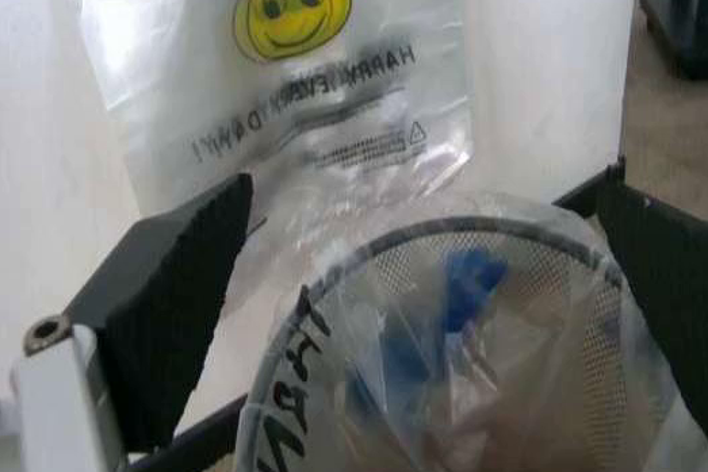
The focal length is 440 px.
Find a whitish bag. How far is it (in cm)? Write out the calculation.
Location: (270, 4)
Edge pixels: (84, 38), (460, 38)
Size in the image = 460 − 84 = 376 px
Real size ≈ 31.4 cm
Depth = focal length × real size / size in the image = 440 × 31.4 / 376 = 36.7 cm
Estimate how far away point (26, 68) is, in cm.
32.9
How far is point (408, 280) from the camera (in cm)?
31.3
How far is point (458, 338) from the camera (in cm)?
32.2
